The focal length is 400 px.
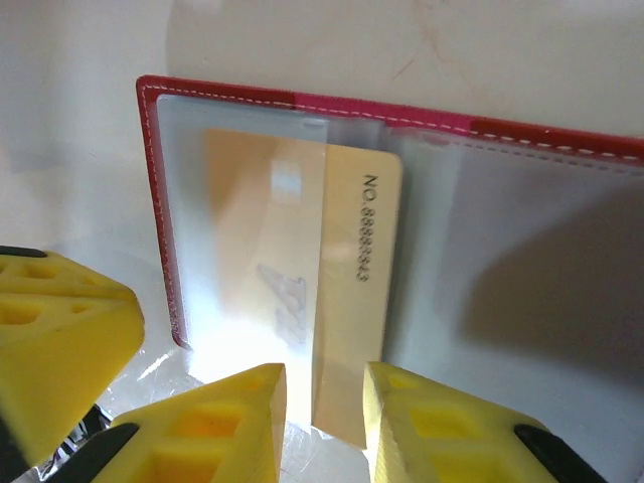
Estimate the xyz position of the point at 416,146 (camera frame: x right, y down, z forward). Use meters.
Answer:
(0.020, -0.020, 0.083)

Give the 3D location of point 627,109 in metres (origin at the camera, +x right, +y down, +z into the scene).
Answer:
(0.048, -0.021, 0.061)

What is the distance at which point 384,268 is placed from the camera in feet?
0.293

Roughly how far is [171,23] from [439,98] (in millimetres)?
81

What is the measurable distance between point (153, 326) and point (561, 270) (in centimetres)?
17.1

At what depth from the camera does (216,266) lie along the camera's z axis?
12.7 centimetres

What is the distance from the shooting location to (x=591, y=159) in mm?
66

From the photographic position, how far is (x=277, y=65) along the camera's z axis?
96 mm

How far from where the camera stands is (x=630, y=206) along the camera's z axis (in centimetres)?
6.5

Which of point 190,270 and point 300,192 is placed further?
point 190,270

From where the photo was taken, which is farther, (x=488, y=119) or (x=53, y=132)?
(x=53, y=132)

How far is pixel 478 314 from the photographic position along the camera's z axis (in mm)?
87

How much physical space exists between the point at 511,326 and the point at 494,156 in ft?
0.119

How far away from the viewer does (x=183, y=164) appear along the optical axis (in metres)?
0.120

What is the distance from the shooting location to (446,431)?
0.072 meters

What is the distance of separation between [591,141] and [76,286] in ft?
0.425

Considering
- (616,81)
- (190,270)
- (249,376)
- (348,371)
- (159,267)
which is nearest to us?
(616,81)

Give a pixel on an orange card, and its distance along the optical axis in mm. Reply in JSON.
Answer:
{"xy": [357, 303], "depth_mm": 97}
